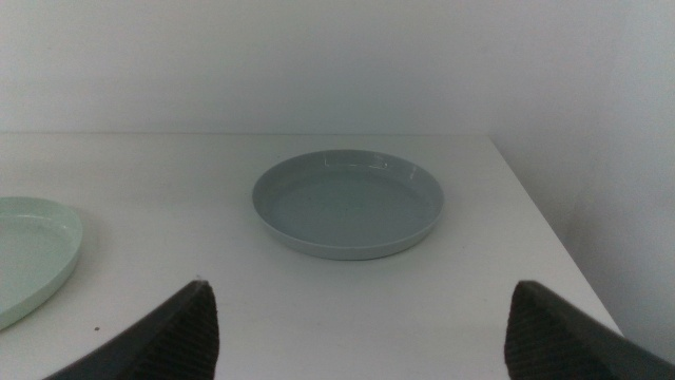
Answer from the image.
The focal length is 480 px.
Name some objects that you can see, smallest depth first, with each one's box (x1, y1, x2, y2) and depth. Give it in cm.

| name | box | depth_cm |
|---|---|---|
| light green plate | [0, 197, 82, 329] | 41.3 |
| gray plate | [253, 150, 443, 260] | 48.0 |

